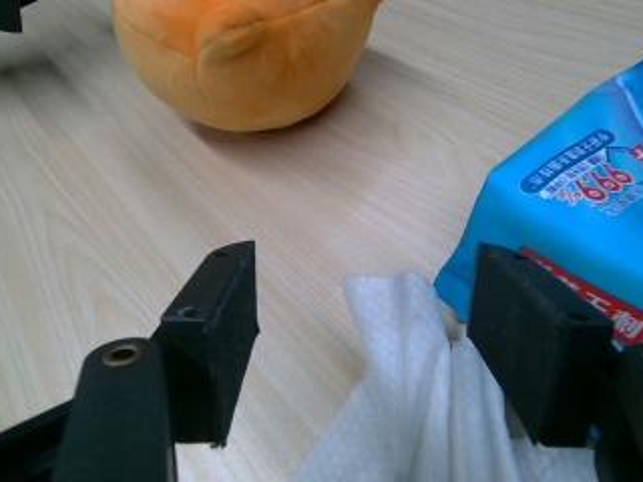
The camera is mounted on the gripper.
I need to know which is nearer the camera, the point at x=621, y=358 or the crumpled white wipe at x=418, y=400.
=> I'd say the point at x=621, y=358.
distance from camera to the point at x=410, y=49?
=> Depth: 11.5 in.
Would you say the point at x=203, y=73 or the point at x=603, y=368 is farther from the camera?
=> That would be the point at x=203, y=73.
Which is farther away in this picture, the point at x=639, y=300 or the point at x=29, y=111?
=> That's the point at x=29, y=111.
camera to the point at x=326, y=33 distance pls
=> The camera is 8.1 in from the point at x=326, y=33.
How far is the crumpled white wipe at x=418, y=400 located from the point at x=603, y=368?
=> Roughly 2.8 in.
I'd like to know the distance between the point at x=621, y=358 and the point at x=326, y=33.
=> It's about 7.4 in.
